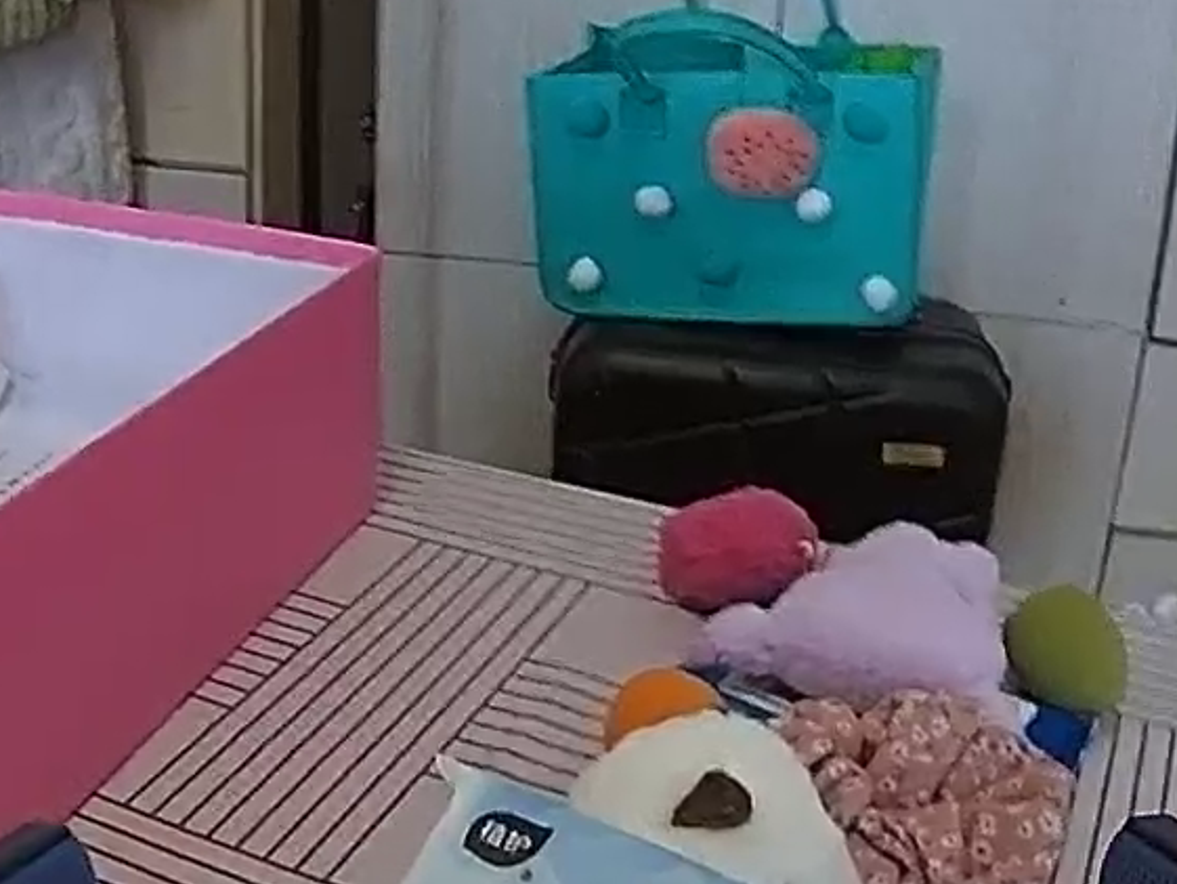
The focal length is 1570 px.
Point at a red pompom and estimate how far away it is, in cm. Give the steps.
Position in the image: (737, 546)
Endpoints: (658, 564), (816, 532)
Span in pixels = sqrt((816 - 658)**2 + (564 - 532)**2) = 161 px
Physical span ~ 5.9 cm
Distance = focal length * physical span / span in pixels = 1570 * 5.9 / 161 = 57.5 cm
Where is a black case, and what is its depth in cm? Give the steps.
Position in the image: (785, 406)
Endpoints: (552, 421), (1008, 421)
Span in pixels = 1008 - 552 = 456 px
Physical span ~ 34.8 cm
Distance = focal length * physical span / span in pixels = 1570 * 34.8 / 456 = 119.8 cm
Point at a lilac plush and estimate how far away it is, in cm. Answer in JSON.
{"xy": [880, 605], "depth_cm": 49.8}
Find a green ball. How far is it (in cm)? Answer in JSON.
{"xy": [1062, 647], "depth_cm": 51.1}
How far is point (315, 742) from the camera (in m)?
0.49
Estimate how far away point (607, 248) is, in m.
1.19
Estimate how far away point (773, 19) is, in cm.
127.3
